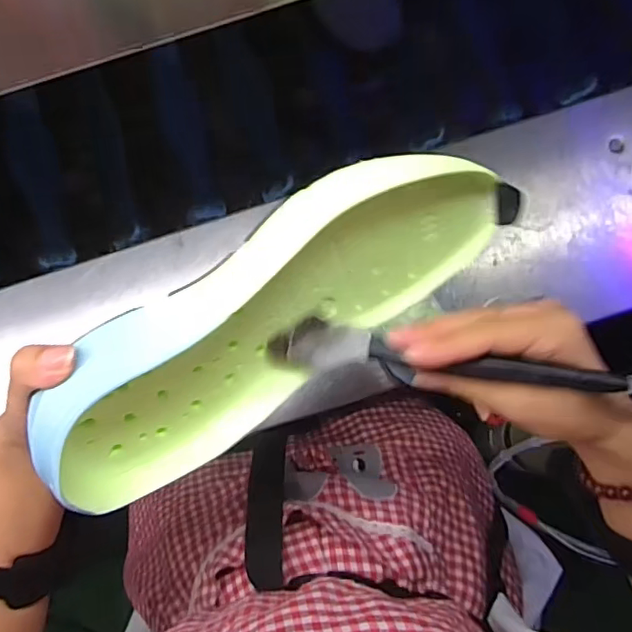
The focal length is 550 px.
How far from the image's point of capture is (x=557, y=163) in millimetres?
650

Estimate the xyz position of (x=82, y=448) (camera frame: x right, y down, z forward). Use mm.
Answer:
(-116, 66, 263)

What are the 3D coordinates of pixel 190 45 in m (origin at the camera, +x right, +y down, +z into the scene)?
(-0.155, -0.331, 0.669)

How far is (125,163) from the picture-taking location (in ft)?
2.216

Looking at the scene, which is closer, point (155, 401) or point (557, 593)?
point (155, 401)

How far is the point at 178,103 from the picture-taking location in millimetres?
704

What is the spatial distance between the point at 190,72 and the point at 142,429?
548mm

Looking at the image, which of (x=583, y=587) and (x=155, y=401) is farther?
(x=583, y=587)

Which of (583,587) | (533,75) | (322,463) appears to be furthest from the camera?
(533,75)

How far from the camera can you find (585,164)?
656 millimetres

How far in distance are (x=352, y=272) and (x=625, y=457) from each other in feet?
0.566

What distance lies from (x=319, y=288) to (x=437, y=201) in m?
0.083

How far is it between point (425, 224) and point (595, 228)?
40.7 cm

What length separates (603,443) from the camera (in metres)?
0.303

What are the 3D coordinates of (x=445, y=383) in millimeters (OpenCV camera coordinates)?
(68, 36, 300)

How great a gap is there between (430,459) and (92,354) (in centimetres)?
40.0

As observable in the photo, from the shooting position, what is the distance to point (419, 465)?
55.0 centimetres

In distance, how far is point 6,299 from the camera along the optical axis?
1.913 ft

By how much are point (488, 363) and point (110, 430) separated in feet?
0.632

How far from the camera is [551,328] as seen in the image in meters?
0.280

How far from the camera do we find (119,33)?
0.576m

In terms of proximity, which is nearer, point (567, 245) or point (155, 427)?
point (155, 427)

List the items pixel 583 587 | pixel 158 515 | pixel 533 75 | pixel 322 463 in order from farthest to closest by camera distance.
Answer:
pixel 533 75
pixel 583 587
pixel 158 515
pixel 322 463
